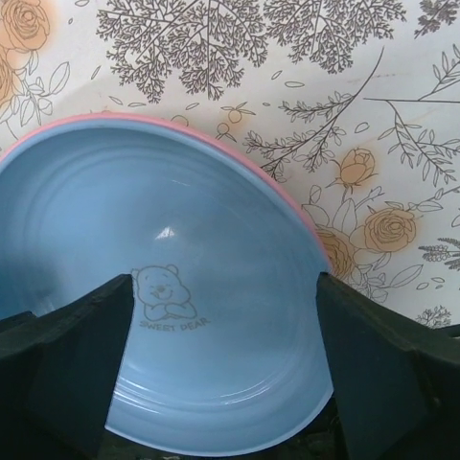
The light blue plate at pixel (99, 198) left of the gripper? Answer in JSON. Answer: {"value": true}
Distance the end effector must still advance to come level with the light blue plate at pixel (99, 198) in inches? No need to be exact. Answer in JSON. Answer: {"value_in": 2}
